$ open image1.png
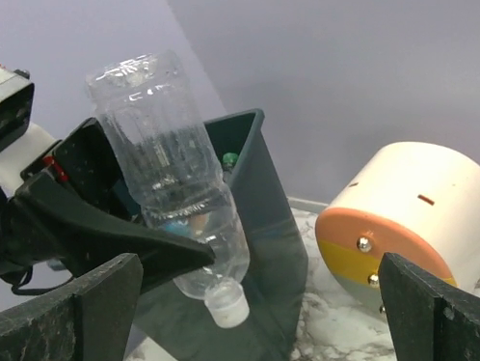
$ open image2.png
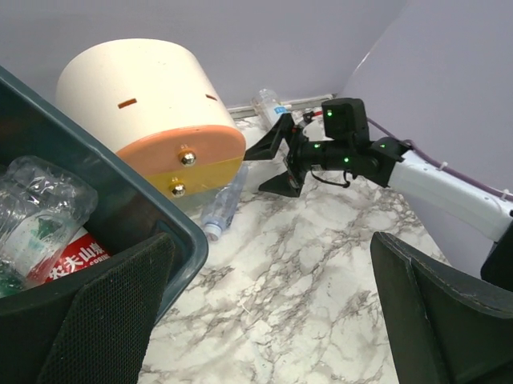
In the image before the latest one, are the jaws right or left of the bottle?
right
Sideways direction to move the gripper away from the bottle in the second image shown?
right
